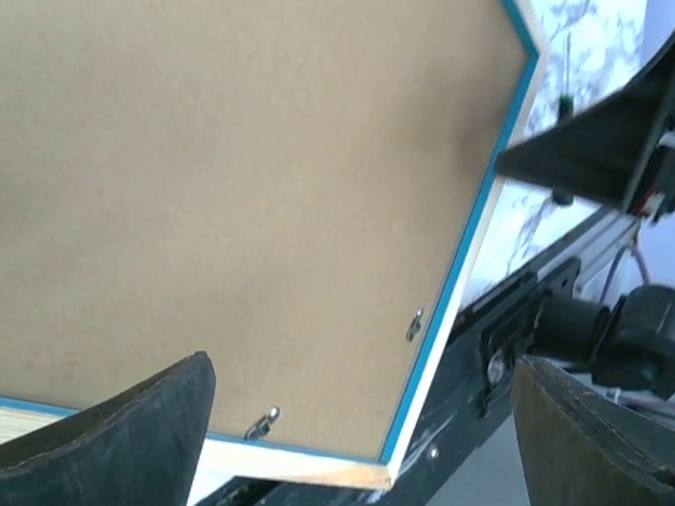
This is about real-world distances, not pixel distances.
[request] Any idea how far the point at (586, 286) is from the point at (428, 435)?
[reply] 0.323 m
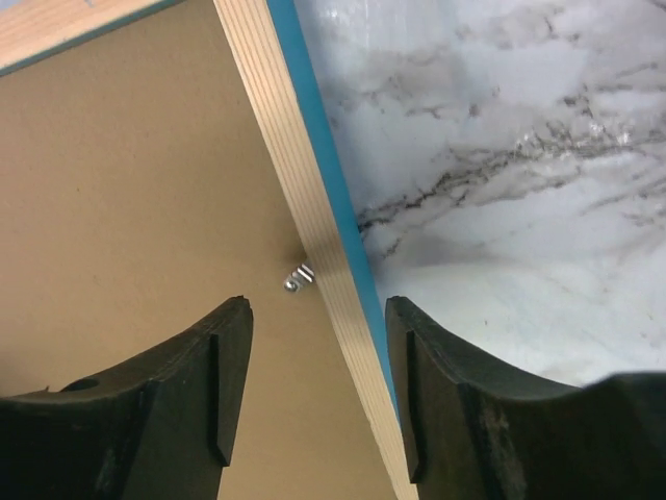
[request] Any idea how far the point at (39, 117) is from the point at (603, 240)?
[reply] 0.218 m
